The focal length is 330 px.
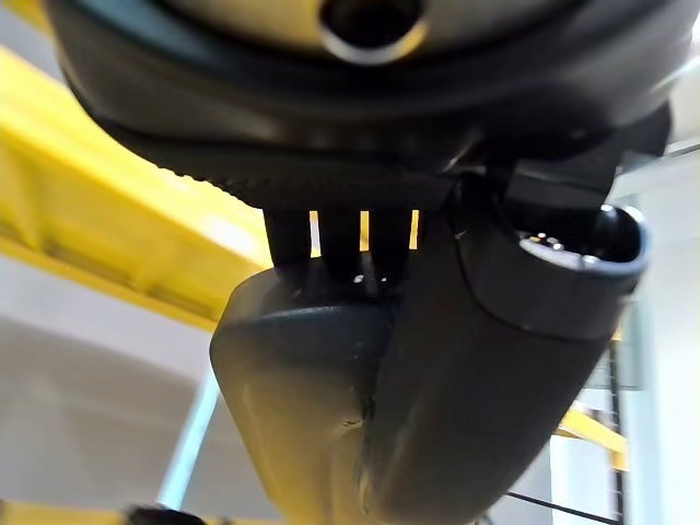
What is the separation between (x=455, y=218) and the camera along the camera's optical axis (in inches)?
2.40

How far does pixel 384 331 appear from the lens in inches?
3.24

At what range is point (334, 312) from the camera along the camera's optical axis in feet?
0.270

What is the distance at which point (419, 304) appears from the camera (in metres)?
0.069

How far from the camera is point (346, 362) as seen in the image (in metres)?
0.087

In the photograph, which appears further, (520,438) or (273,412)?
(273,412)

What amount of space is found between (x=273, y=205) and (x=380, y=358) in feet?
0.151

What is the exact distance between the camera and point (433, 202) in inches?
2.57

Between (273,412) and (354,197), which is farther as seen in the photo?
(273,412)

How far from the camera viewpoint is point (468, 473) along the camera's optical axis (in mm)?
74

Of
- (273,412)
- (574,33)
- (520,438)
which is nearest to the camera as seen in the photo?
(574,33)

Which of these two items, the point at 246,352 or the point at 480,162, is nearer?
the point at 480,162

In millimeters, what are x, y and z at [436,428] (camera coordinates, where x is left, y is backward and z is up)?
(-15, -69, -32)

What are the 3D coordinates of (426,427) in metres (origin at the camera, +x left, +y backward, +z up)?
(-0.013, -0.071, -0.032)

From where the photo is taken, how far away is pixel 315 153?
57 millimetres

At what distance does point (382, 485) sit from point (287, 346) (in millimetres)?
45

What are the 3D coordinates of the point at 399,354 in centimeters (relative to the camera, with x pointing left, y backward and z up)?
(-0.8, -7.7, -1.8)

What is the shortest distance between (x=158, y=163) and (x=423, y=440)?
0.255ft

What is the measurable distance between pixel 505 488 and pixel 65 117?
0.618 ft

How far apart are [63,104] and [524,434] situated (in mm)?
186

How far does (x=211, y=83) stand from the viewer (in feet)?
0.162

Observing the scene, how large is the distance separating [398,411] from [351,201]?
5.0 cm

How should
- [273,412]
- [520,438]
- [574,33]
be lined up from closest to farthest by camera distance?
[574,33] < [520,438] < [273,412]
